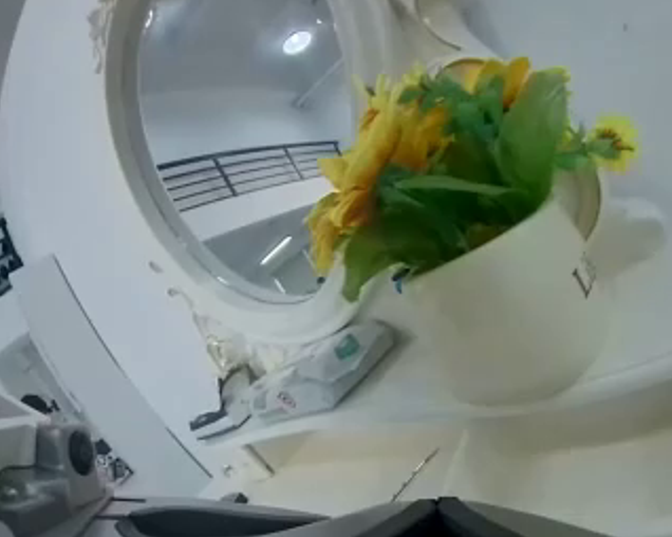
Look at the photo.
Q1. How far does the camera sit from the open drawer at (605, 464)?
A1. Its depth is about 11.7 cm.

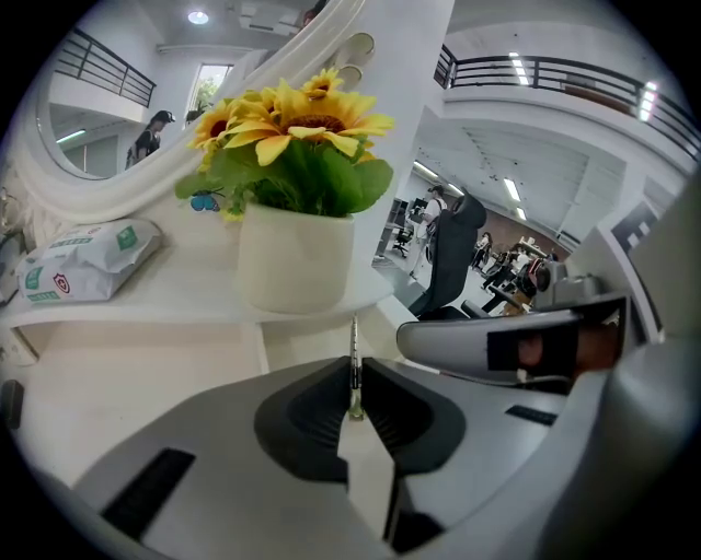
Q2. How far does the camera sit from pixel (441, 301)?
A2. Its depth is about 86.6 cm.

